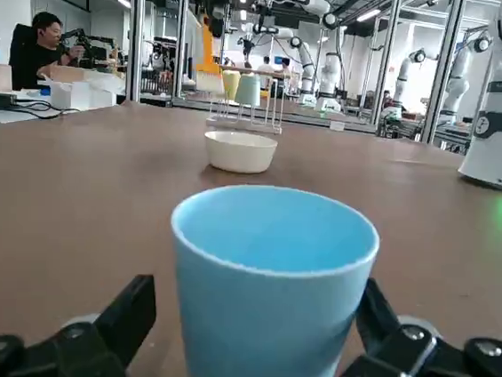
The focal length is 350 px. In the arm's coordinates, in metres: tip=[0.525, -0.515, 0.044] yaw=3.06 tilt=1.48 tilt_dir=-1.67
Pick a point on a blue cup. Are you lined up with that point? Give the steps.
Blue cup: at (275, 260)
Where the gripper would land, going straight down: (246, 369)
Gap right in the picture ≈ 0.007 m
Gap up in the picture ≈ 0.008 m
Picture right, in the arm's axes = (cos(yaw), sin(yaw)) = (cos(3.06), sin(3.06)) = (-0.997, 0.082)
Picture up, in the arm's axes = (-sin(yaw), cos(yaw)) = (-0.082, -0.997)
Move = gap right × picture right + gap up × picture up = 0.007 × (-0.997, 0.082) + 0.008 × (-0.082, -0.997) = (-0.008, -0.007) m
New position = tip + move = (0.525, -0.515) + (-0.008, -0.007) = (0.517, -0.522) m
Distance to move = √((-0.008)² + (-0.007)²) = 0.011 m
Lined up (within 0.02 m)? 0.011 < 0.02, so yes
